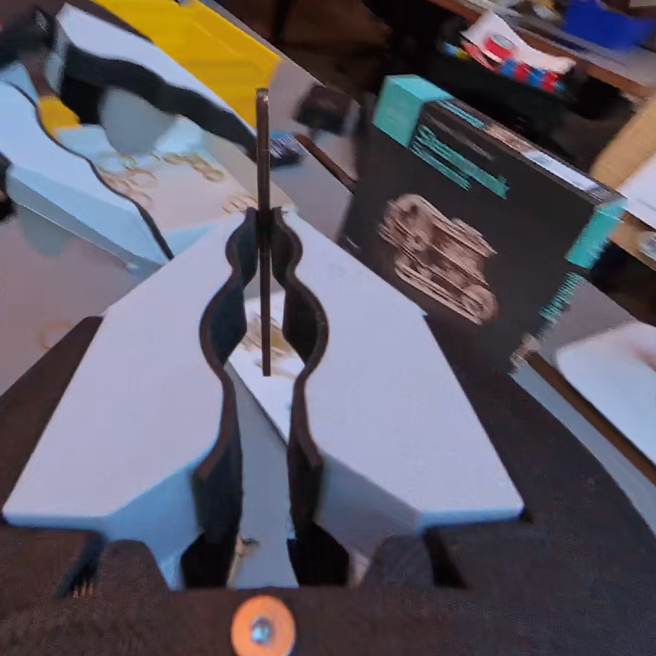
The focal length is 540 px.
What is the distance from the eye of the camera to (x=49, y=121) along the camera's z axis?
0.481 meters

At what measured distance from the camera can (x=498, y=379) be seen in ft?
0.288

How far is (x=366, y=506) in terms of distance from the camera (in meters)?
0.071

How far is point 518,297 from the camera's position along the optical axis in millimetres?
394

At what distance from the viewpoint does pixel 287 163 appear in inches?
24.25

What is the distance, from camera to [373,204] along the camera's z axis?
469 mm

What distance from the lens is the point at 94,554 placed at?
6.2cm

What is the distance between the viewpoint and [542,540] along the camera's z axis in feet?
0.223

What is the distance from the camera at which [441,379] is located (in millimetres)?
87
